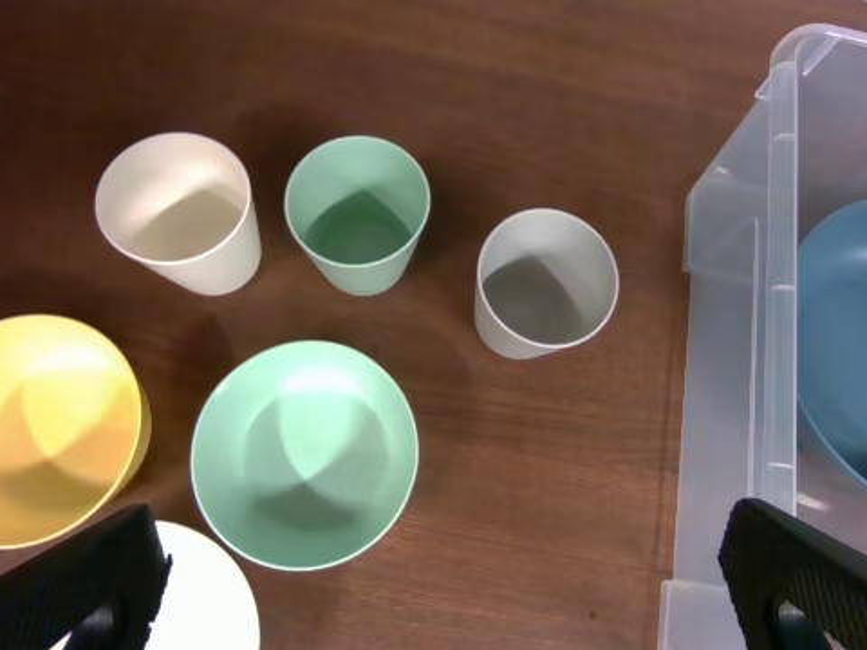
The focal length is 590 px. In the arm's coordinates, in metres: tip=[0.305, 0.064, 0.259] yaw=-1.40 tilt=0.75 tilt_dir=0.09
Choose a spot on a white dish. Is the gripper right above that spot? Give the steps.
White dish: pixel (205, 596)
Going straight down, the gripper lands at: (409, 509)
Error right in the image ≈ -0.111 m
Error up in the image ≈ -0.048 m
Image right, in the arm's axes = (cos(yaw), sin(yaw)) = (cos(-1.40), sin(-1.40)) = (0.170, -0.985)
Image up, in the arm's axes = (-sin(yaw), cos(yaw)) = (0.985, 0.170)
Move = error right × image right + error up × image up = -0.111 × (0.170, -0.985) + (-0.048) × (0.985, 0.170) = (-0.066, 0.101) m
New position = tip + move = (0.305, 0.064) + (-0.066, 0.101) = (0.239, 0.165) m
Distance to move = √((-0.066)² + 0.101²) = 0.121 m
Lined up (within 0.02 m)? 0.121 ≥ 0.02, so no
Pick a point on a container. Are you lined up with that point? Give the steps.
Container: pixel (719, 362)
Going straight down, the gripper lands at: (409, 509)
Error right in the image ≈ 0.176 m
Error up in the image ≈ 0.084 m
Image right, in the arm's axes = (cos(yaw), sin(yaw)) = (cos(-1.40), sin(-1.40)) = (0.170, -0.985)
Image up, in the arm's axes = (-sin(yaw), cos(yaw)) = (0.985, 0.170)
Move = error right × image right + error up × image up = 0.176 × (0.170, -0.985) + 0.084 × (0.985, 0.170) = (0.113, -0.159) m
New position = tip + move = (0.305, 0.064) + (0.113, -0.159) = (0.418, -0.095) m
Distance to move = √(0.113² + (-0.159)²) = 0.195 m
Lined up (within 0.02 m)? 0.195 ≥ 0.02, so no
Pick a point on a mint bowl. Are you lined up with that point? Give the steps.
Mint bowl: pixel (304, 450)
Going straight down, the gripper lands at: (409, 509)
Error right in the image ≈ -0.065 m
Error up in the image ≈ 0.034 m
Image right, in the arm's axes = (cos(yaw), sin(yaw)) = (cos(-1.40), sin(-1.40)) = (0.170, -0.985)
Image up, in the arm's axes = (-sin(yaw), cos(yaw)) = (0.985, 0.170)
Move = error right × image right + error up × image up = -0.065 × (0.170, -0.985) + 0.034 × (0.985, 0.170) = (0.022, 0.070) m
New position = tip + move = (0.305, 0.064) + (0.022, 0.070) = (0.327, 0.134) m
Distance to move = √(0.022² + 0.070²) = 0.073 m
Lined up (within 0.02 m)? 0.073 ≥ 0.02, so no
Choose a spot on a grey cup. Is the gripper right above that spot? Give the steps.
Grey cup: pixel (544, 280)
Going straight down, the gripper lands at: (409, 509)
Error right in the image ≈ 0.083 m
Error up in the image ≈ 0.145 m
Image right, in the arm's axes = (cos(yaw), sin(yaw)) = (cos(-1.40), sin(-1.40)) = (0.170, -0.985)
Image up, in the arm's axes = (-sin(yaw), cos(yaw)) = (0.985, 0.170)
Move = error right × image right + error up × image up = 0.083 × (0.170, -0.985) + 0.145 × (0.985, 0.170) = (0.157, -0.057) m
New position = tip + move = (0.305, 0.064) + (0.157, -0.057) = (0.462, 0.007) m
Distance to move = √(0.157² + (-0.057)²) = 0.167 m
Lined up (within 0.02 m)? 0.167 ≥ 0.02, so no
